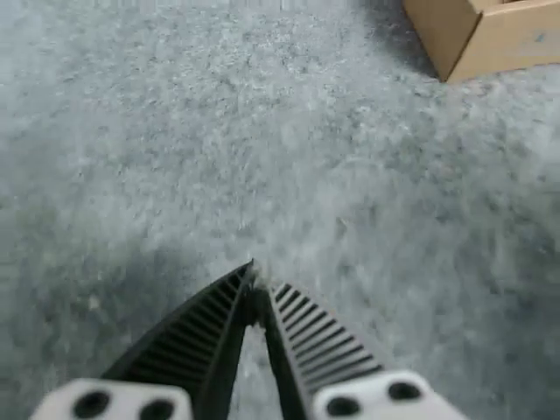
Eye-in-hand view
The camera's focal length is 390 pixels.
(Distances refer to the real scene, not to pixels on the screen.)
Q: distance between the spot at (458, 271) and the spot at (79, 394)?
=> 166 mm.
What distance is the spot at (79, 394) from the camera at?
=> 73 mm.
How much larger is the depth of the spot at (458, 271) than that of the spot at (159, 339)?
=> 94 mm.
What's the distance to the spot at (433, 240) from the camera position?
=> 193 mm.
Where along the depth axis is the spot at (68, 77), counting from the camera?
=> 243 mm.
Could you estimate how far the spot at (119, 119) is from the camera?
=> 229 mm.
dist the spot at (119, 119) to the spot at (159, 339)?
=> 172 mm.
